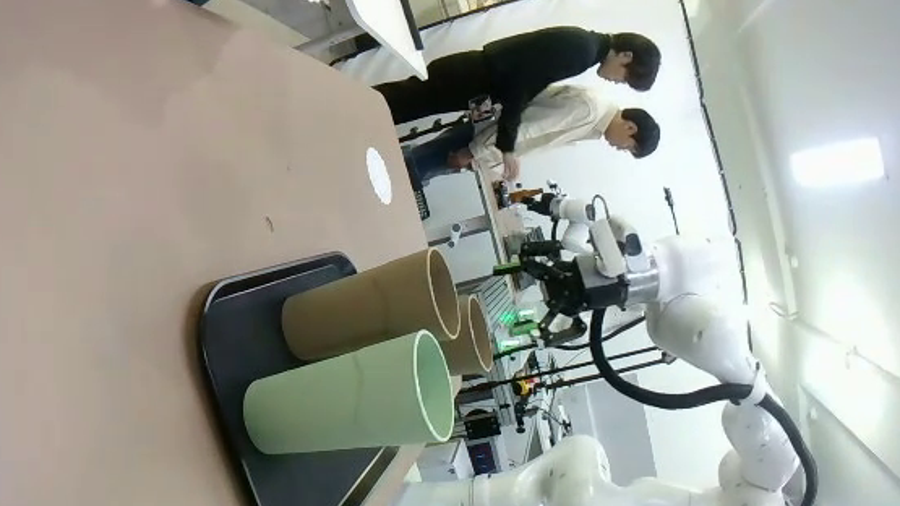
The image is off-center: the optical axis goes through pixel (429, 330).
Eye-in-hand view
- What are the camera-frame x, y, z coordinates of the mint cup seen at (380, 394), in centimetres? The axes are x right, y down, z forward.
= (-3.6, 4.4, 40.5)
